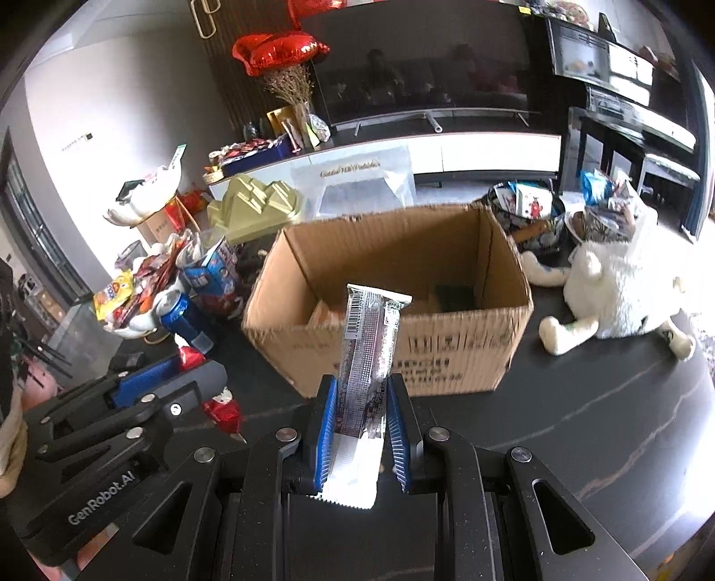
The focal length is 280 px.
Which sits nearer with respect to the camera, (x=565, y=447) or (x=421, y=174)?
(x=565, y=447)

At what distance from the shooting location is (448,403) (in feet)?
0.937

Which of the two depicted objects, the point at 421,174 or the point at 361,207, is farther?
the point at 421,174

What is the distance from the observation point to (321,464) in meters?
0.072

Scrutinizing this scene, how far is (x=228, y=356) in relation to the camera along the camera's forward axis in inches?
15.75

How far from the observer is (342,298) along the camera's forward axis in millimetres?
387

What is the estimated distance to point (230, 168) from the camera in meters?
1.250

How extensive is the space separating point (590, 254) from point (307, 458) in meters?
0.367

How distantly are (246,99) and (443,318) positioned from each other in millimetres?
1812

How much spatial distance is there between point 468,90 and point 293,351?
1.617 m

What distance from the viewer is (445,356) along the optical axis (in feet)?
0.715

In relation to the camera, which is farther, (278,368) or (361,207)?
(361,207)

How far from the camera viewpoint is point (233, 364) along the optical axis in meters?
0.387

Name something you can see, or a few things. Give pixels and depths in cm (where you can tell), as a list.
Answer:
- packet (221,409): 12.5 cm
- long silver-grey snack bar (368,344): 12.3 cm
- blue can (185,320): 35.5 cm
- open cardboard box (447,349): 20.8 cm
- white plush toy (621,291)

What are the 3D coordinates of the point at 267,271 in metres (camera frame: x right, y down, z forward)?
(-0.096, -0.037, 0.266)

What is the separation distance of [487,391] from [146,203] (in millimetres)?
612

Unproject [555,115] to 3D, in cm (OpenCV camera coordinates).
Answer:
(102.9, -102.5, 91.3)

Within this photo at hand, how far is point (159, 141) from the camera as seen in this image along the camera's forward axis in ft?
5.864
